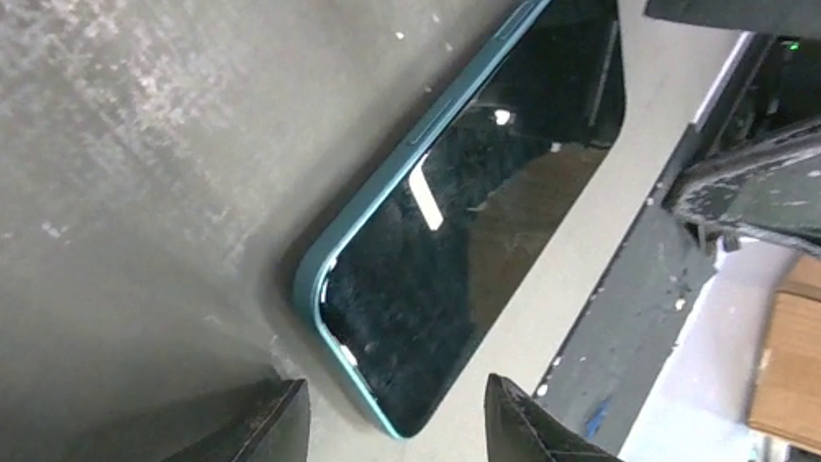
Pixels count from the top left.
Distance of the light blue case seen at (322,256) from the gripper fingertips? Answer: ~36 millimetres.
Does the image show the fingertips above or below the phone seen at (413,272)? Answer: Below.
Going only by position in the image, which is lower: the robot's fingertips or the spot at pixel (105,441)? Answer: The spot at pixel (105,441).
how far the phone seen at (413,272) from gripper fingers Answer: ~30 millimetres.
